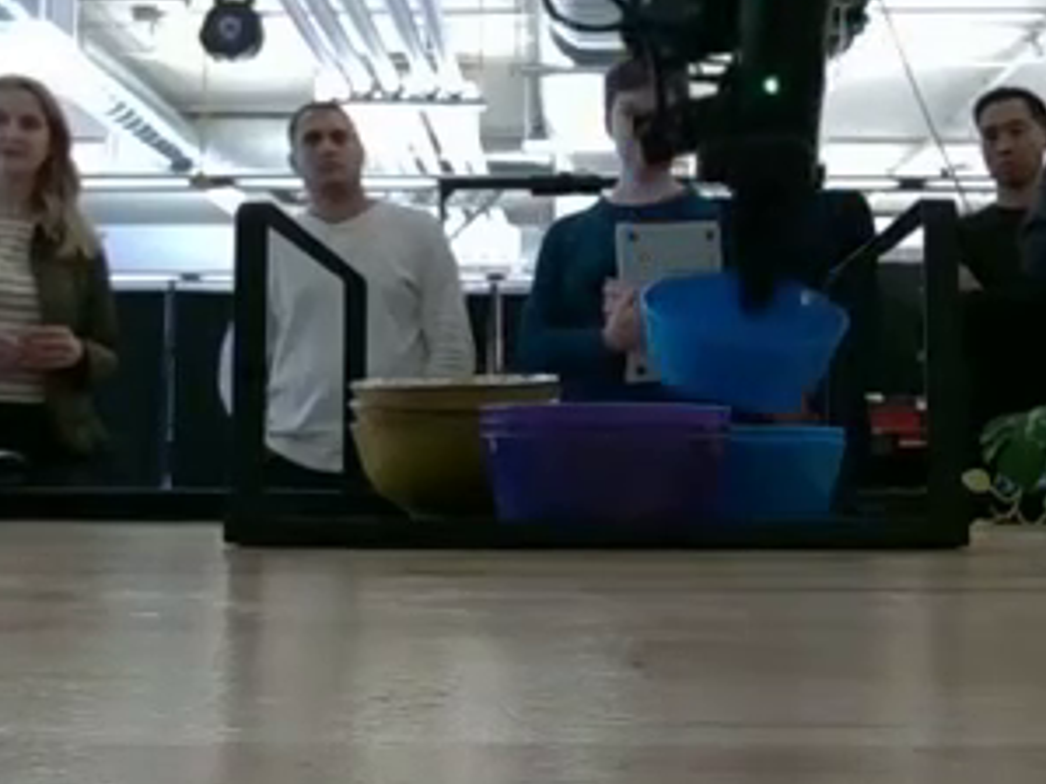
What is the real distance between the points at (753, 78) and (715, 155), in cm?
8.3
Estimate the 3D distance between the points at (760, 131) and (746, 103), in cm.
1.9
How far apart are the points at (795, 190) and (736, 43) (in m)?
0.123
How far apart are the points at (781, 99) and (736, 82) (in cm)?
2.9
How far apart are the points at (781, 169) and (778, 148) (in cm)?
1.1
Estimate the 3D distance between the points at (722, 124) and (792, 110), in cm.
4.1
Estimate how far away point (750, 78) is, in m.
0.674
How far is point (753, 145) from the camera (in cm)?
61.3
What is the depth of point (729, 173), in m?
0.616
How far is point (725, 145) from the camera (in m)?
0.616
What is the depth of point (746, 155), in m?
0.613
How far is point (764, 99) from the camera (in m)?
0.671
